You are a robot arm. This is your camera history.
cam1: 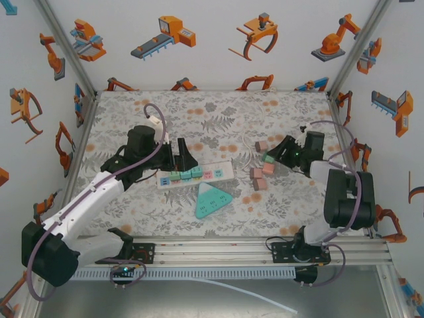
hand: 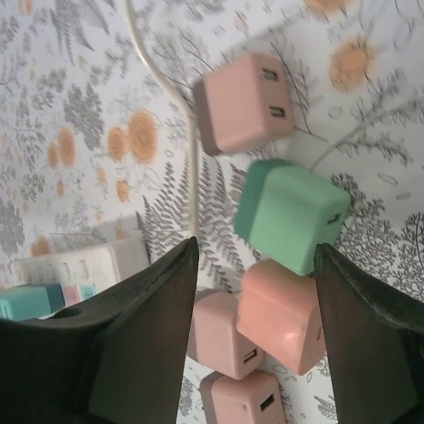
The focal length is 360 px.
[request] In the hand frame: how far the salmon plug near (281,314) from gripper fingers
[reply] The straight-line distance between the gripper tips and the salmon plug near (281,314) is 38 mm.
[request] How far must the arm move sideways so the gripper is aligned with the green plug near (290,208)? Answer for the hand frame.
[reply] The left-right offset of the green plug near (290,208) with respect to the end effector is 14 mm right.
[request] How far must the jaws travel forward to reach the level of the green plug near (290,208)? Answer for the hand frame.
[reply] The approach-axis offset between the TCP and the green plug near (290,208) is 17 mm.
